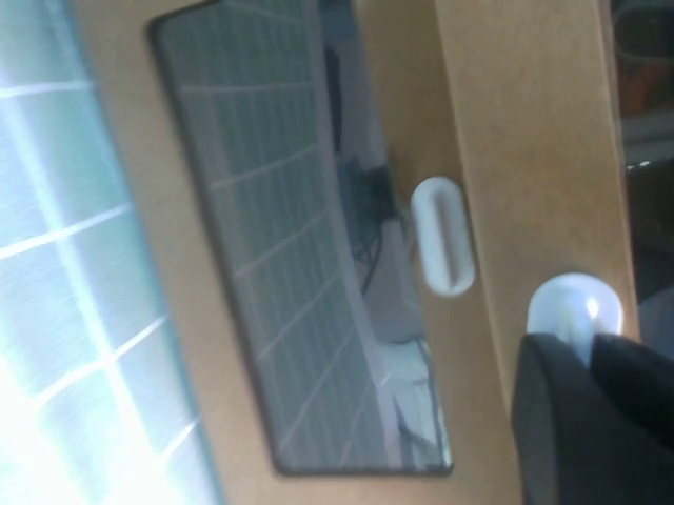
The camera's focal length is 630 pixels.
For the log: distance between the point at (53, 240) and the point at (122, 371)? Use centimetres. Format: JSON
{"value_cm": 5.8}
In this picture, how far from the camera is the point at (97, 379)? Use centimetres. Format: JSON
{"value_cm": 24.0}
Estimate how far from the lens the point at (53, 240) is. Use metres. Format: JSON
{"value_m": 0.230}
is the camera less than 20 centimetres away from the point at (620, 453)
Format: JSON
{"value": true}
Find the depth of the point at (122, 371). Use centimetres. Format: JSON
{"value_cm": 25.1}
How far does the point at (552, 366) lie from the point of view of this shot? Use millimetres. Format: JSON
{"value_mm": 101}
